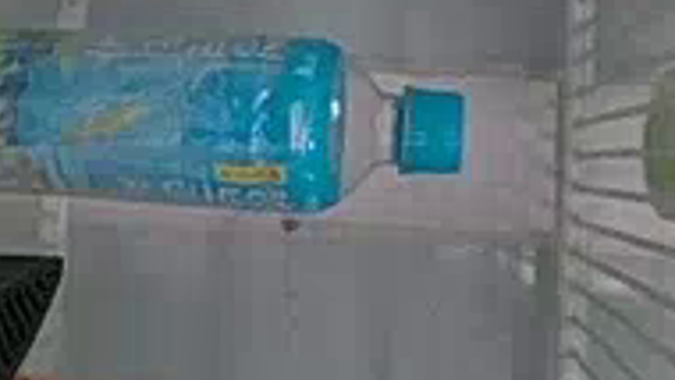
- How far away does point <293, 257> sit from the point where this was shot, in centimetres? Leave out the unit.
= 44.6
- What's the distance to point <90, 250> from the camera position, in centimetres? Leave out the unit.
= 44.9
- Range to point <584, 257>, in centimetres? Leave out the unit.
= 39.0
- I want to know how far point <339, 324> is from the camera. Report lengths in centimetres. Leave out the unit.
= 44.7
- Give me the direct distance from point <513, 5> to point <584, 257>. Report lengths in centimetres. Leave out the unit.
= 14.5
- Find the distance between point <122, 360> and the camera. Report lengths in centimetres. Leave out the unit.
= 45.5
